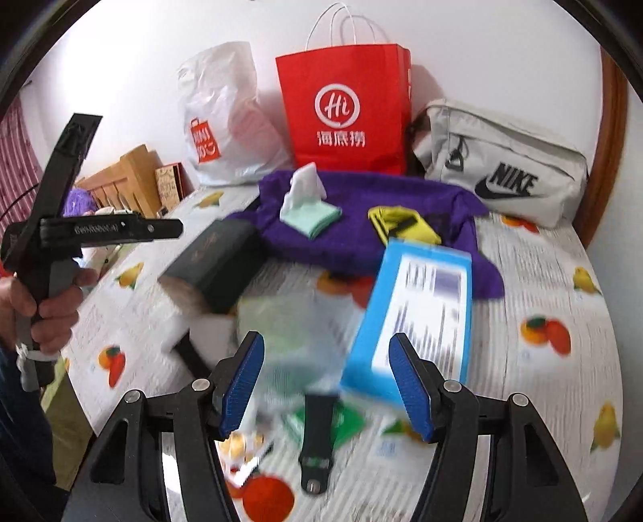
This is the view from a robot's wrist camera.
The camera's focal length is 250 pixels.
more distant: the spot at [391, 315] or the spot at [172, 131] = the spot at [172, 131]
further back: the black strap seen at [317, 442] or the spot at [257, 245] = the spot at [257, 245]
relative depth the spot at [261, 140] wrt the blue box seen at [422, 312] = 26.4 centimeters
range the black strap seen at [317, 442] to the blue box seen at [422, 312] = 13.3 centimeters
dist the spot at [257, 245] to the spot at [391, 315] = 18.9 centimeters
camera distance the spot at [324, 88] minus the spot at [278, 427] = 17.0 centimeters
the spot at [285, 93] distance from viewpoint = 38.4 centimeters
